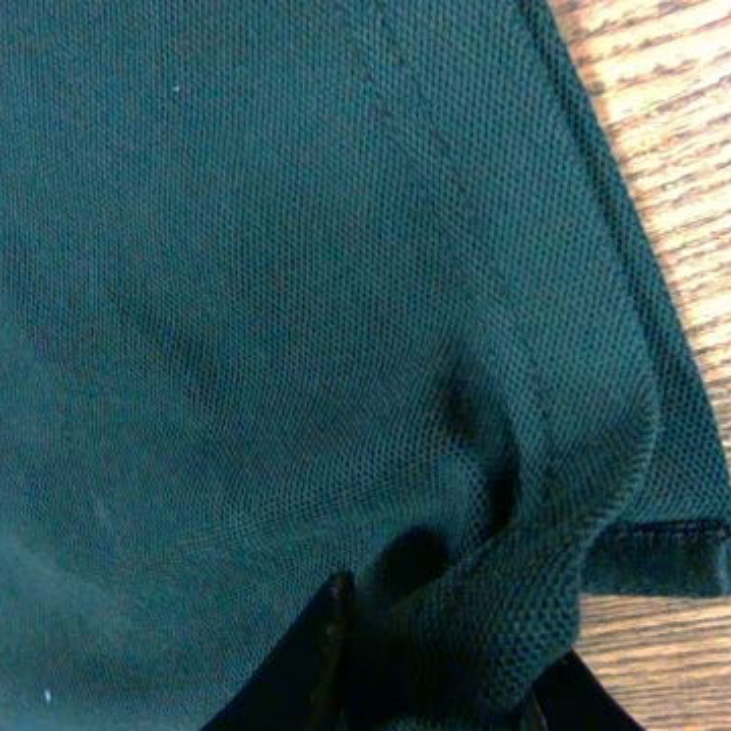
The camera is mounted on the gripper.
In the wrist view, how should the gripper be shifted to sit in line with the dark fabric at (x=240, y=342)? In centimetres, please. left 3.0, up 3.2
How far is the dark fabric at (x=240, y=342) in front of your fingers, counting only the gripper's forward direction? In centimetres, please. 2.2
